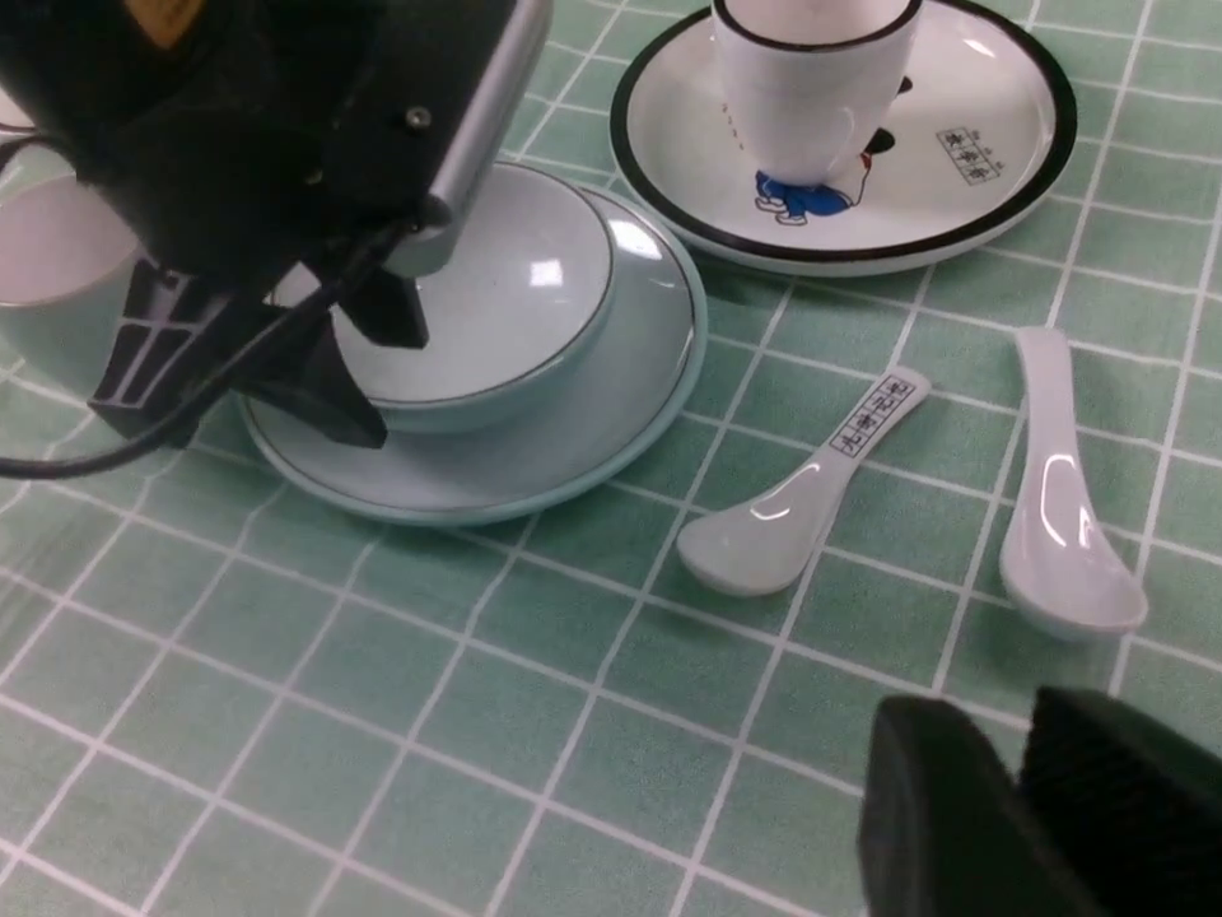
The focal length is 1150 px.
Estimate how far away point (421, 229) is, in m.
0.30
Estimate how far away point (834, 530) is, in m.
0.39
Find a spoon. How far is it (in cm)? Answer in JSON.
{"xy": [745, 545], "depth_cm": 37.5}
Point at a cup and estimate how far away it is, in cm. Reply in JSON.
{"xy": [807, 52], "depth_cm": 41.5}
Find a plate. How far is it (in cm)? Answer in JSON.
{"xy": [966, 157], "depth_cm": 48.7}
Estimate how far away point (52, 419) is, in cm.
46.6
